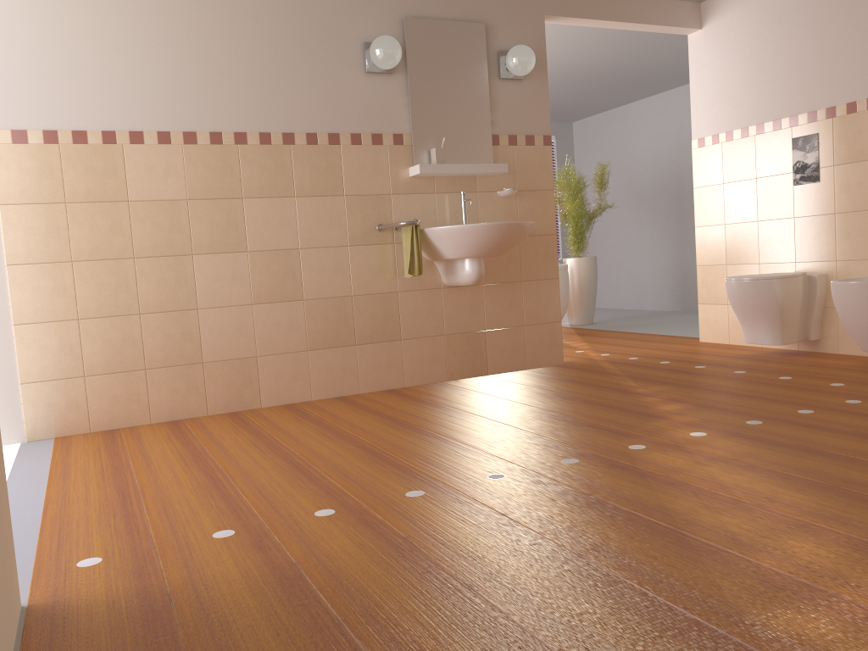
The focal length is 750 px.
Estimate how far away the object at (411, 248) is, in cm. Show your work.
Edges: (415, 220), (418, 276)
Real size ~ 29.4 cm
Size in the image = sqrt((418 - 415)**2 + (276 - 220)**2) = 56 px
Depth = focal length * real size / size in the image = 750 * 29.4 / 56 = 393.8 cm
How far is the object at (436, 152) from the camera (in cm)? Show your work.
Edges: (442, 137), (442, 163)
Real size ~ 14.4 cm
Size in the image = 163 - 137 = 26 px
Depth = focal length * real size / size in the image = 750 * 14.4 / 26 = 415.4 cm
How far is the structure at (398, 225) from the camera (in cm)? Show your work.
Edges: (376, 229), (420, 223)
Real size ~ 23.2 cm
Size in the image = sqrt((420 - 376)**2 + (229 - 223)**2) = 44 px
Depth = focal length * real size / size in the image = 750 * 23.2 / 44 = 395.5 cm
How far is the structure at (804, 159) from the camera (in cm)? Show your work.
Edges: (805, 135), (806, 183)
Real size ~ 28.0 cm
Size in the image = sqrt((806 - 805)**2 + (183 - 135)**2) = 48 px
Depth = focal length * real size / size in the image = 750 * 28.0 / 48 = 437.5 cm
